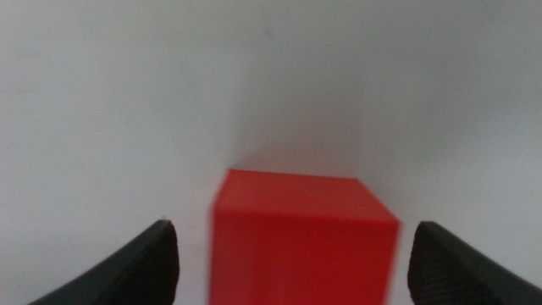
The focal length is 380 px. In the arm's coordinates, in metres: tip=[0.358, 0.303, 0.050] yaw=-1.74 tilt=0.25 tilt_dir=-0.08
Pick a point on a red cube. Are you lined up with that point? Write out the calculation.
Red cube: at (302, 237)
Going straight down, the gripper lands at: (292, 254)
Offset right in the picture ≈ 0.003 m
Offset up in the picture ≈ 0.007 m
Picture right, in the arm's axes = (cos(yaw), sin(yaw)) = (cos(-1.74), sin(-1.74)) = (-0.168, -0.986)
Picture up, in the arm's axes = (-sin(yaw), cos(yaw)) = (0.986, -0.168)
Move = offset right · picture right + offset up · picture up = 0.003 · (-0.168, -0.986) + 0.007 · (0.986, -0.168) = (0.006, -0.004) m
Goal = tip + move = (0.358, 0.303) + (0.006, -0.004) = (0.364, 0.299) m
Length of the move = √(0.006² + (-0.004)²) = 0.007 m
Lined up (within 0.02 m)? 0.007 < 0.02, so yes
